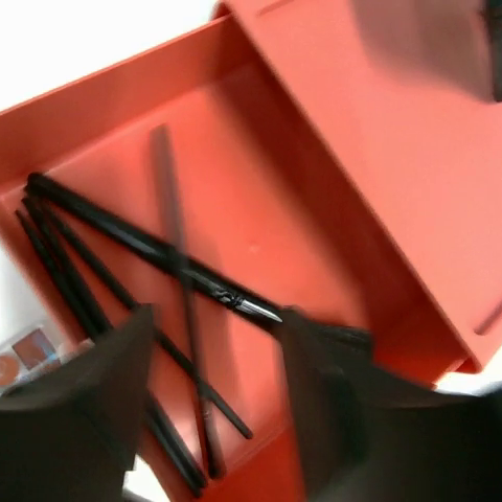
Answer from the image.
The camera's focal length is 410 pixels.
Tell me the distance from the viewpoint to the makeup brushes at 107,222.
[a] 0.199 metres
[b] 0.286 metres
[a]

Left/right offset of the makeup brushes at 107,222 with respect to the end effector?
[a] right by 0.053 metres
[b] left by 0.053 metres
[b]

